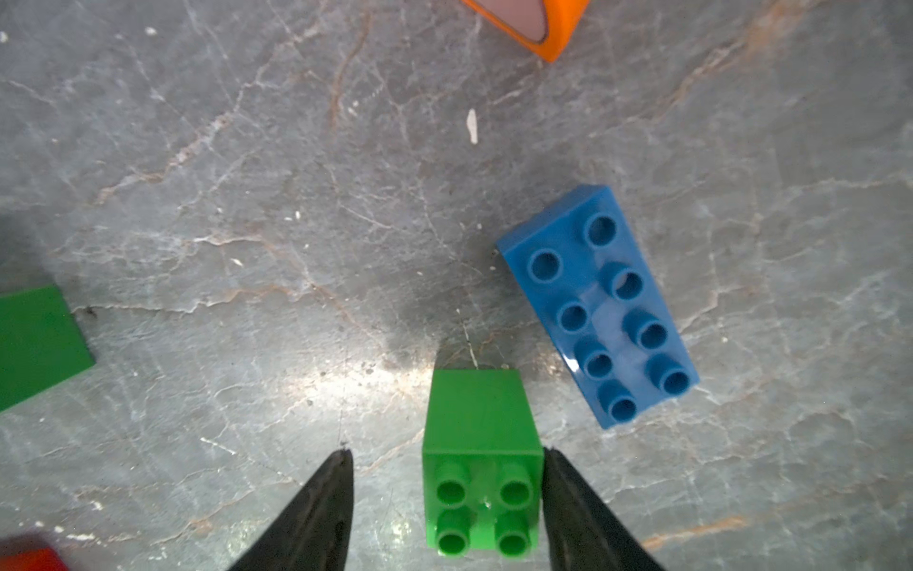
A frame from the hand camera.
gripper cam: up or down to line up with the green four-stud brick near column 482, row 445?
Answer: up
